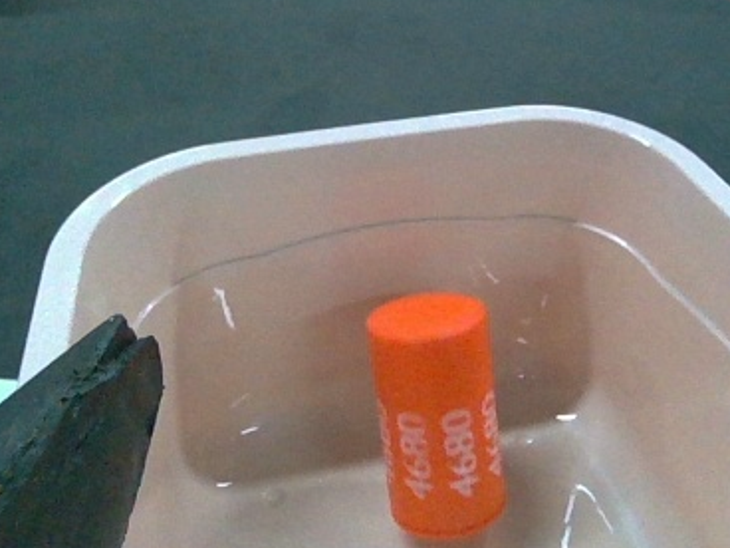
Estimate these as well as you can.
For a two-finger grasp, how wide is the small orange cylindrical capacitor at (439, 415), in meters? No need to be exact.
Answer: 0.05 m.
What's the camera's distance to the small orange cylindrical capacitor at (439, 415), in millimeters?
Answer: 303 mm.
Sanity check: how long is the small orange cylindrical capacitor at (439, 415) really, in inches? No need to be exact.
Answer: 4 in.
